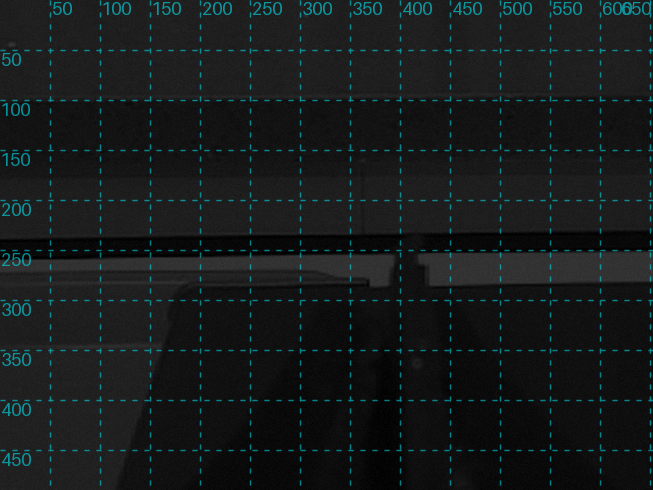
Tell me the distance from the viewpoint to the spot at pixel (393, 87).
0.602 meters
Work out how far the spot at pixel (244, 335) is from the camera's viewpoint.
0.419 meters
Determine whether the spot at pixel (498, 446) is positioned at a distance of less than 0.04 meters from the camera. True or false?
false
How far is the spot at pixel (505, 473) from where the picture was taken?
0.082 meters
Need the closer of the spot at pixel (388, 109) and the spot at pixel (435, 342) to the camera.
the spot at pixel (435, 342)
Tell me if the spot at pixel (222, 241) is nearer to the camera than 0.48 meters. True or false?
false
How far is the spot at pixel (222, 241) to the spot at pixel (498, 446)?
0.556 meters
